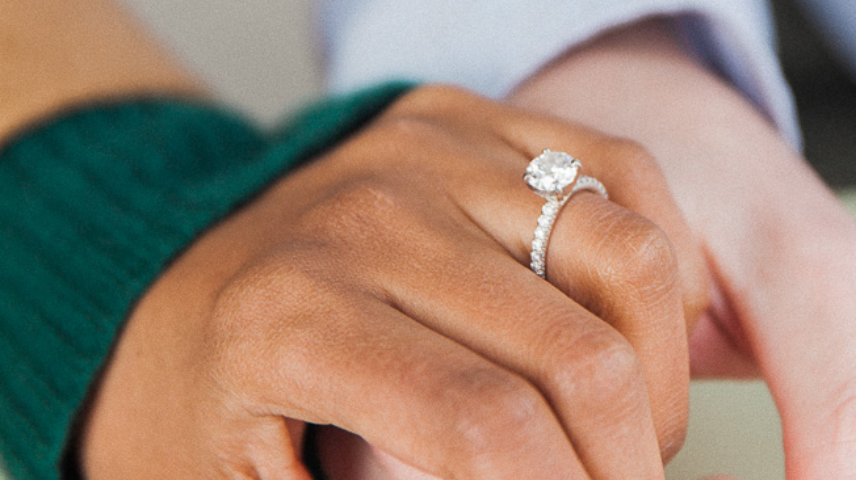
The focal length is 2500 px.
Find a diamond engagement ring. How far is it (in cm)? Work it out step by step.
Pixel: (556, 196)
Opposite edges: (535, 274), (567, 154)
Apparent size = √((567 - 535)² + (274 - 154)²) = 124 px
True size ≈ 1.8 cm
Depth = focal length · true size / apparent size = 2500 · 1.8 / 124 = 36.3 cm
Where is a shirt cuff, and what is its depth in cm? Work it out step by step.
Pixel: (558, 8)
Opposite edges: (330, 8), (766, 4)
Apparent size = √((766 - 330)² + (8 - 4)²) = 436 px
True size ≈ 7.8 cm
Depth = focal length · true size / apparent size = 2500 · 7.8 / 436 = 44.7 cm
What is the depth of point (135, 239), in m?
0.385
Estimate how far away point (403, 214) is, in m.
0.355
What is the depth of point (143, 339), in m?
0.369
